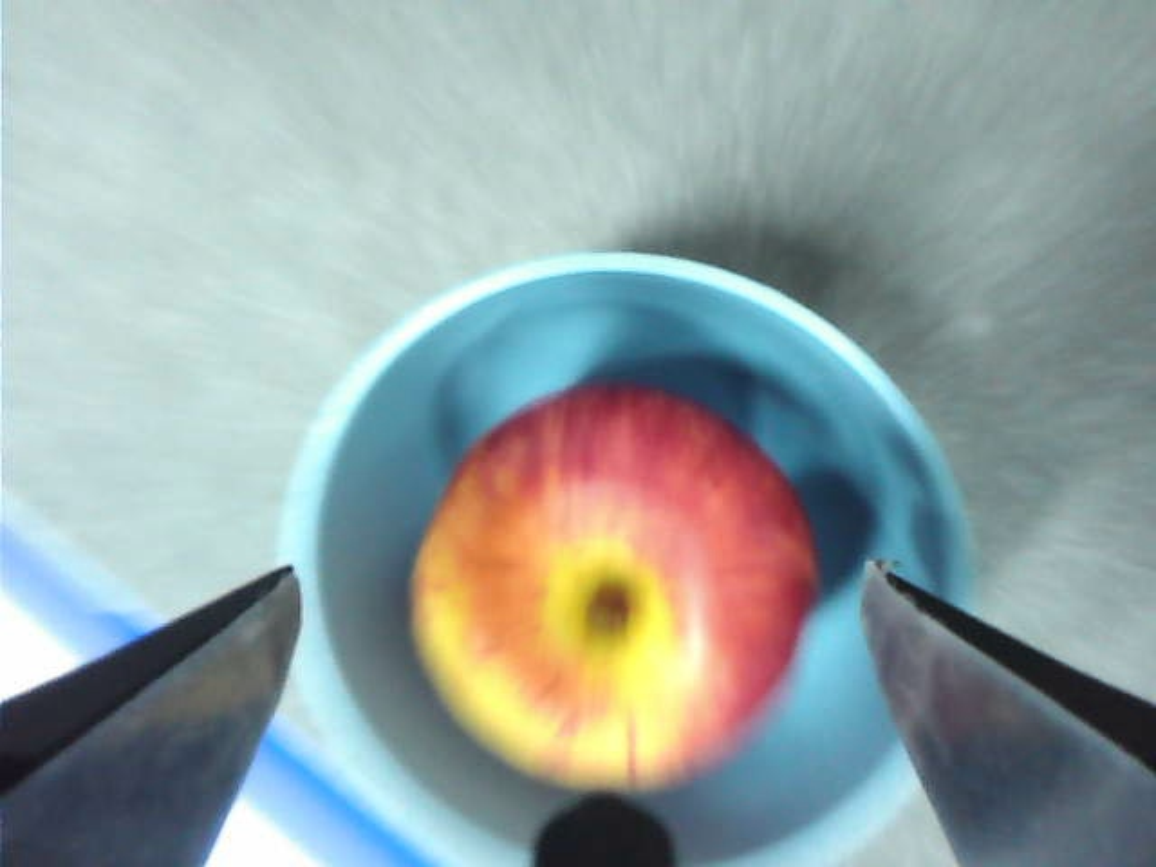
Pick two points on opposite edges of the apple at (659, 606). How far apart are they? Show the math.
Actual size ≈ 7.1 cm
Opposite edges: (432, 521), (792, 656)
Apparent size = √((792 − 432)² + (656 − 521)²) = 384 px
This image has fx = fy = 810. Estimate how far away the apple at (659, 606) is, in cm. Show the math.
Distance = focal length × actual size / apparent size = 810 × 7.1 / 384 = 15.0 cm
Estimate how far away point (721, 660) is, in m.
0.14
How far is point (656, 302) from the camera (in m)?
0.15
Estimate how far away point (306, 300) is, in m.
0.21
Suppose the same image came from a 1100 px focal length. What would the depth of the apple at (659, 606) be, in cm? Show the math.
Distance = focal length × actual size / apparent size = 1100 × 7.1 / 384 = 20.3 cm
